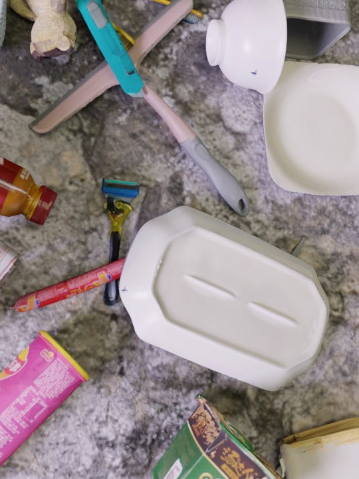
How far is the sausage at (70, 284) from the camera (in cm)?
66.3
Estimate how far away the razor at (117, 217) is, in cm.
68.5
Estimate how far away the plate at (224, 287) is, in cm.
67.4
